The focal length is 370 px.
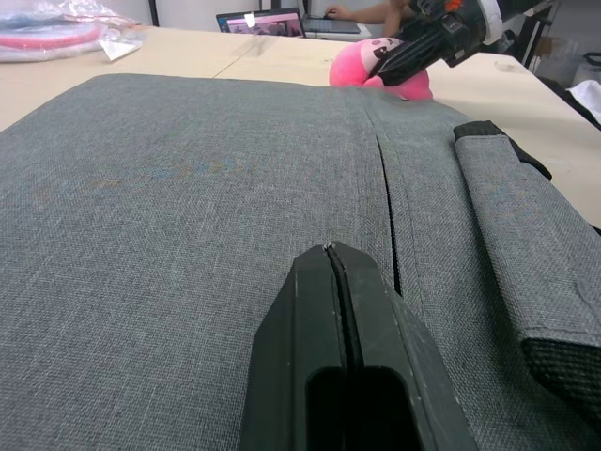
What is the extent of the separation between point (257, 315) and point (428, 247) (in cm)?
5.8

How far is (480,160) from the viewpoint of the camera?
15.0cm

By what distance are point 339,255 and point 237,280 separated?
0.104 ft

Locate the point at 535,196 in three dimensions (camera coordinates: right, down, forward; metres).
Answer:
(0.081, -0.009, 0.124)

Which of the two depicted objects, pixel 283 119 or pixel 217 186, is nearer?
pixel 217 186

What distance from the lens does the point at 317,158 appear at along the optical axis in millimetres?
161

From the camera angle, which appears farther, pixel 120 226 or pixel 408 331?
pixel 120 226

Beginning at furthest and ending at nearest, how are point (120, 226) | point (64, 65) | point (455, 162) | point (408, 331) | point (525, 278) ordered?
point (64, 65) > point (455, 162) > point (120, 226) > point (525, 278) > point (408, 331)

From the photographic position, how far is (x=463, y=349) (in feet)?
0.285

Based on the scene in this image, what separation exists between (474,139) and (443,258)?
8.4 centimetres

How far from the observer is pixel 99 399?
7.9 centimetres

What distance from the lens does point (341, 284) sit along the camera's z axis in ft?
0.248

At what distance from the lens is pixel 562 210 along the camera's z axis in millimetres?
121

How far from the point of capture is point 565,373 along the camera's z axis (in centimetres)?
7.2

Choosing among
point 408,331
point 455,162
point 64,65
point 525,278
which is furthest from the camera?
point 64,65

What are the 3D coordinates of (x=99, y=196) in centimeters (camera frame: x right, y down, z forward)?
(-7.1, -1.0, 13.3)

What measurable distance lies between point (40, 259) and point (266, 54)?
1.585 feet

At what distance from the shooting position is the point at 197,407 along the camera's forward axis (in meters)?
0.078

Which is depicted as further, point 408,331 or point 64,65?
point 64,65

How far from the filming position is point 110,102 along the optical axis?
0.724ft

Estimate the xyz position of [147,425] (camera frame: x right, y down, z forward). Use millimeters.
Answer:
(-31, 41, 75)

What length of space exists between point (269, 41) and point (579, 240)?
57.8 cm

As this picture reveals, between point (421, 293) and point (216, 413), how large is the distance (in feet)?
0.195
